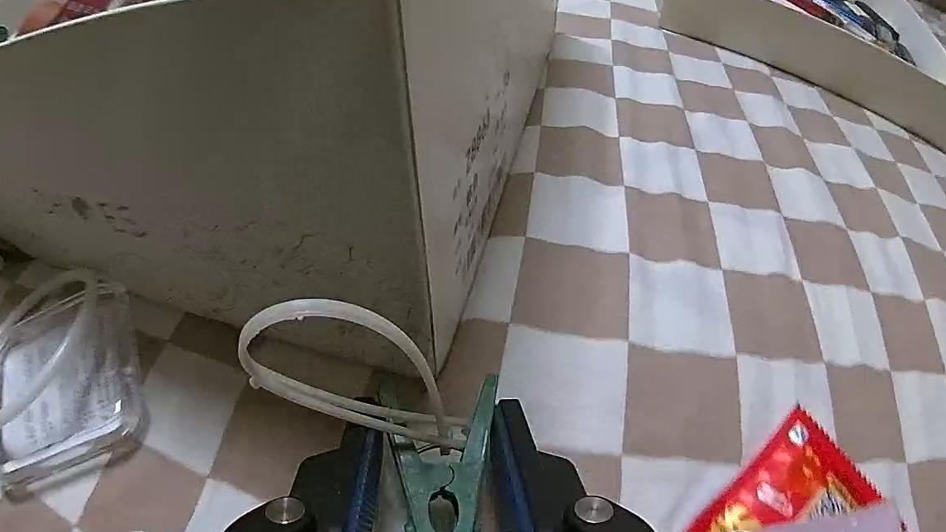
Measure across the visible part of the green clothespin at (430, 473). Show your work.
Actual size ~ 2.0 cm
Endpoints: (397, 469), (482, 480)
Size in pixels = sqrt((482 - 397)**2 + (480 - 469)**2) = 86 px
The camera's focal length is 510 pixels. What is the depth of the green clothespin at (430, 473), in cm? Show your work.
Depth = focal length * actual size / size in pixels = 510 * 2.0 / 86 = 11.9 cm
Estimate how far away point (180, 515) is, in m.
0.125
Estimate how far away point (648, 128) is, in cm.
22.5
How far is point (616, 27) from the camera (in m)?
0.302
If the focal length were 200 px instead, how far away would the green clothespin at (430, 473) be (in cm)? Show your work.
Depth = focal length * actual size / size in pixels = 200 * 2.0 / 86 = 4.7 cm
